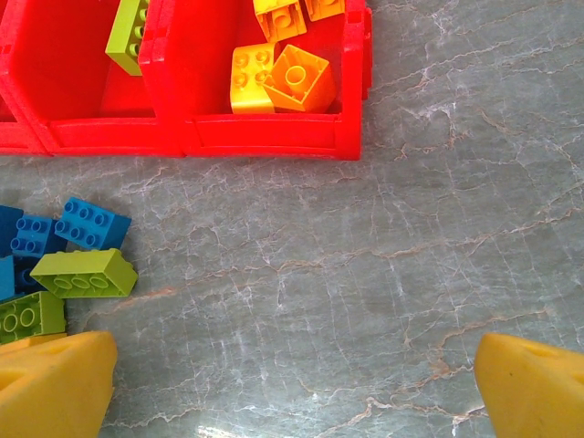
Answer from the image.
Horizontal and vertical move so the jaws point at the red bins at (265, 147) in m? Use signs: + is right and down. (-0.020, -0.012)
How far is the sorted orange bricks at (297, 77) from my fingertips in m? 0.183
By how much should the gripper move forward to bring its tips level with the red bins at (265, 147) in m? 0.157
